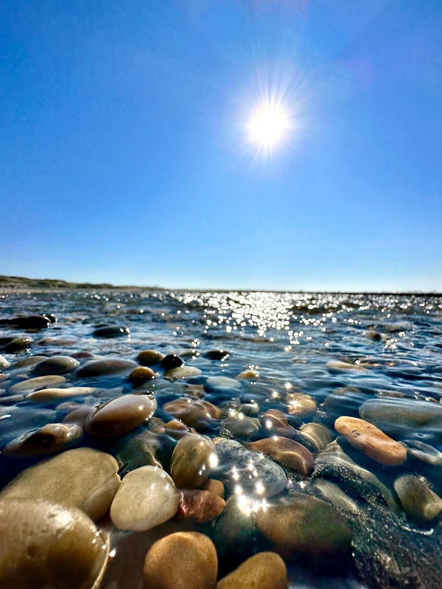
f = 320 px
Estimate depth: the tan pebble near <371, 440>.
261 mm
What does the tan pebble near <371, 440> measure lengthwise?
65 mm
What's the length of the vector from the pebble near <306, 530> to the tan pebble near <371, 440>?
111 mm
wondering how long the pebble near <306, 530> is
55 mm
